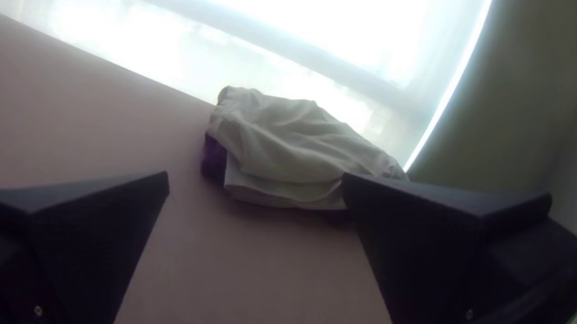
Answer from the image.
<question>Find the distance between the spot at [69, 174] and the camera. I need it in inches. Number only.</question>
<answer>8.5</answer>
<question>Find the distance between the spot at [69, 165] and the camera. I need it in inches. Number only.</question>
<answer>8.8</answer>
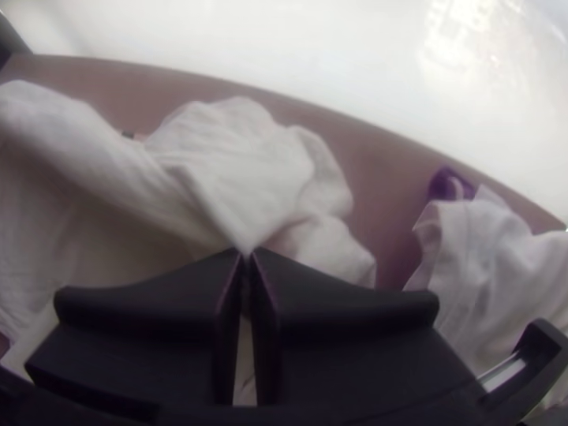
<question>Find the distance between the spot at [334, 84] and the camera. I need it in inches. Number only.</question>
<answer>10.1</answer>
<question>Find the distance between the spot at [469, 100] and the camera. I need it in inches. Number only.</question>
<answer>9.9</answer>
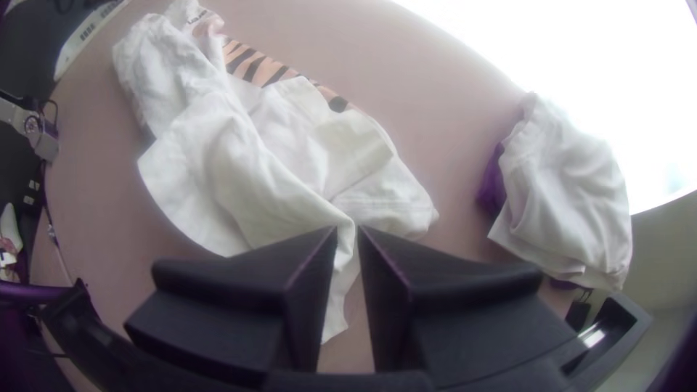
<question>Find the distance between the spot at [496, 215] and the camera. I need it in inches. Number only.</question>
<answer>9.7</answer>
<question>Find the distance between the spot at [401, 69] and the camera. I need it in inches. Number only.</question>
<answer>12.5</answer>
